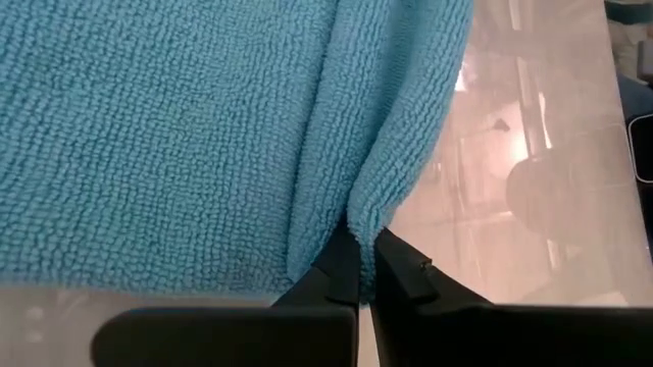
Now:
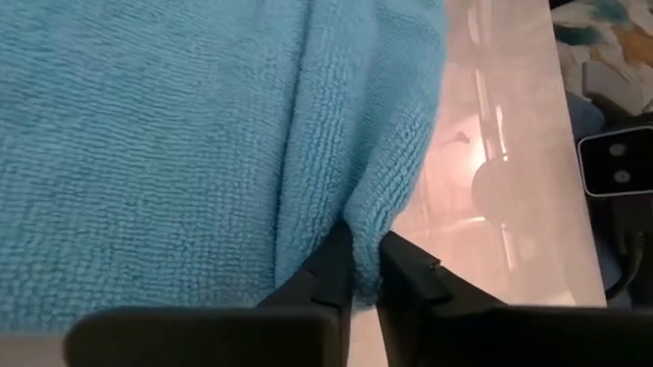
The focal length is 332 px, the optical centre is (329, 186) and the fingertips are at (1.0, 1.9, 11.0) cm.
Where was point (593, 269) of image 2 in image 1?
[645, 264]
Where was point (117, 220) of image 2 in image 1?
[139, 187]
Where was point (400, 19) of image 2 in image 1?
out of view
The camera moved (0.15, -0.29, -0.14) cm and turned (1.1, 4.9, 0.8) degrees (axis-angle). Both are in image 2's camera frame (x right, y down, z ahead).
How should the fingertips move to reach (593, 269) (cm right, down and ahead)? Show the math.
Match in image 1: (645, 264)
Lens distortion: small
With the camera's turn undone = (645, 264) rotated by (-1.1, -4.9, -0.8) degrees = (597, 261)
Disparity in y = 261 − 269 = -8 px, too small to triangulate
Depth by eye ≈ 23.0 cm
Right of the camera ≈ 18.6 cm
Down from the camera ≈ 5.8 cm
Offset = (right, down, depth) − fingertips = (18.6, 5.8, 23.0) − (1.0, 1.9, 11.0) = (17.6, 3.9, 12.0) cm
If I closed now, would that point be between the fingertips? no
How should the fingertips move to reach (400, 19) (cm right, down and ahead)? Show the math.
Match in image 1: out of view, so can't triangulate
Depth by eye ≈ 14.7 cm
Right of the camera = (x − centre x) × depth / focal length = (400 − 329) × 14.7 / 332 = 3.1 cm
Down from the camera = (y − centre y) × depth / focal length = (19 − 186) × 14.7 / 332 = -7.4 cm
Offset = (right, down, depth) − fingertips = (3.1, -7.4, 14.7) − (1.0, 1.9, 11.0) = (2.1, -9.3, 3.7) cm
If I closed now, would that point be between the fingertips? no
